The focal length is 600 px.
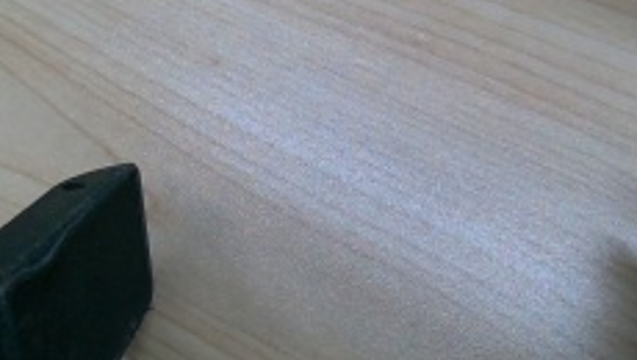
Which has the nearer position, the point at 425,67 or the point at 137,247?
the point at 137,247

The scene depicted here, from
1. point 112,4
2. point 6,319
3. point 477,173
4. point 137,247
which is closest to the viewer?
point 6,319

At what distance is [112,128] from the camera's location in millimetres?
117

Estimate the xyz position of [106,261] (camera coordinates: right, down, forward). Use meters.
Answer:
(-0.027, 0.010, 0.079)

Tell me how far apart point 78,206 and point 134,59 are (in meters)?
0.056

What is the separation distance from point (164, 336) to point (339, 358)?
2.8cm

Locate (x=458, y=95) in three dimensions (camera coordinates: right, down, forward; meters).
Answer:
(0.027, -0.017, 0.116)

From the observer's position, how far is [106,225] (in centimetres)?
7.9

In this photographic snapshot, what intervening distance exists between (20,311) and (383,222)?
60 mm

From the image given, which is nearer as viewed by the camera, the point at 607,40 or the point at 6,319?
the point at 6,319

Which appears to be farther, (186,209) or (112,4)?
(112,4)

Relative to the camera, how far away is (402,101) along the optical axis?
4.57 inches

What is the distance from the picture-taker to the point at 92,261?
0.248ft

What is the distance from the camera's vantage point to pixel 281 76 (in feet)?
0.395

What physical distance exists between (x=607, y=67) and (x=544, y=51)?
0.013m

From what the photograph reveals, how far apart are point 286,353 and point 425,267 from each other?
2.7cm

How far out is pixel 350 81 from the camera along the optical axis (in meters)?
0.119

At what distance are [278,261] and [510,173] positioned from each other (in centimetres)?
4.5

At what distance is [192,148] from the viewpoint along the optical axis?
11.4 centimetres

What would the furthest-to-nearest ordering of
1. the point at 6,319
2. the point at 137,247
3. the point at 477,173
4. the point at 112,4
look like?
the point at 112,4
the point at 477,173
the point at 137,247
the point at 6,319

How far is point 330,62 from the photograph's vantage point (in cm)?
12.1

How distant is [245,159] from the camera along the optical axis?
113mm

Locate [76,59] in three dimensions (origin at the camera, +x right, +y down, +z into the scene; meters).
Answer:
(-0.049, -0.025, 0.125)
